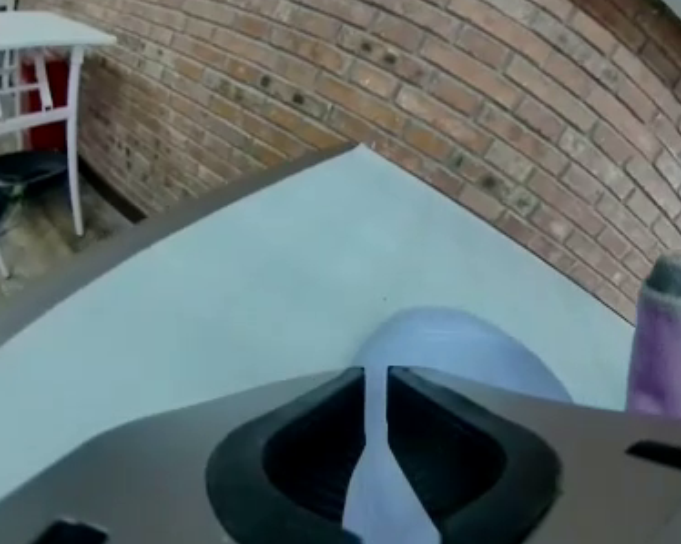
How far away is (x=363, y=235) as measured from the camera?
1.104 ft

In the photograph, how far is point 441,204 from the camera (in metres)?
0.55

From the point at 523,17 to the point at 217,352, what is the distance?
0.73 m

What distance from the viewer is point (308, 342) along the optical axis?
206 millimetres

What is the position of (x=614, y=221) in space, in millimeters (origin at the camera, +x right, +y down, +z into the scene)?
(659, -102, 470)

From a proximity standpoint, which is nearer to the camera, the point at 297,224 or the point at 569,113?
the point at 297,224

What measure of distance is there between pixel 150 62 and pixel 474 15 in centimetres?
96.6

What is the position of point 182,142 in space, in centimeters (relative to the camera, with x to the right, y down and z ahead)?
(-51.8, -39.8, 77.5)

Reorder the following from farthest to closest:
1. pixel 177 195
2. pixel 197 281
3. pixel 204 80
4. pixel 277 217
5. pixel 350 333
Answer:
pixel 177 195, pixel 204 80, pixel 277 217, pixel 350 333, pixel 197 281

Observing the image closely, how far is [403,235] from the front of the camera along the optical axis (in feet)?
1.25

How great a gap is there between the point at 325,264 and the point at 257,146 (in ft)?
1.90

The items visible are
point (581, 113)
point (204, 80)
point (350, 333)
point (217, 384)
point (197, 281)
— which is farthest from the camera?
point (204, 80)

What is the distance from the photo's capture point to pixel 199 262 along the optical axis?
20.8 cm

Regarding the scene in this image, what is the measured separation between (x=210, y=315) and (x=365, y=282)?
148 mm

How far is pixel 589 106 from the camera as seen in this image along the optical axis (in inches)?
14.82

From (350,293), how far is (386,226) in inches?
6.19

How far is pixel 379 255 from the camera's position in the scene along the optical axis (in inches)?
12.68

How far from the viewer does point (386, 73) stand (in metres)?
0.50

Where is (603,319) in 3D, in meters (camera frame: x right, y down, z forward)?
(0.630, 0.140, 0.500)

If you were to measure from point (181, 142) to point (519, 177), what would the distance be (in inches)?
38.71

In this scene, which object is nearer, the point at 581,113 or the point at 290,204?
the point at 290,204

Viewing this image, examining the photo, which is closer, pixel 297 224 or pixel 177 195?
pixel 297 224

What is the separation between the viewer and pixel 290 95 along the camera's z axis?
592 millimetres
